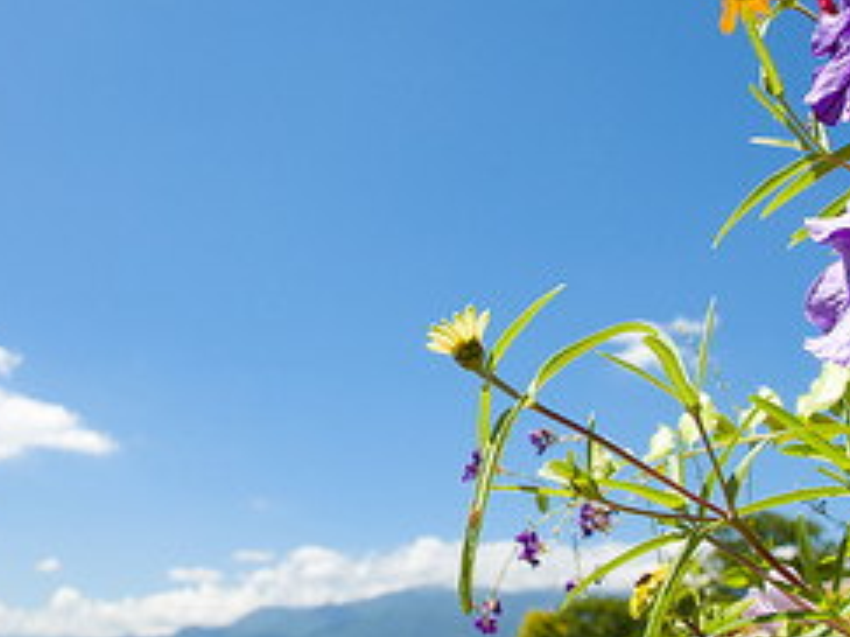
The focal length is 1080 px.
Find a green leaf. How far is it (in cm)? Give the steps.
Location: (480, 498)
Opposite edges: (463, 614), (505, 411)
Span in pixels = √((505 − 463)² + (614 − 411)²) = 207 px
Real span ≈ 5.2 cm
Depth = focal length × real span ÷ span in pixels = 1080 × 5.2 ÷ 207 = 27.1 cm
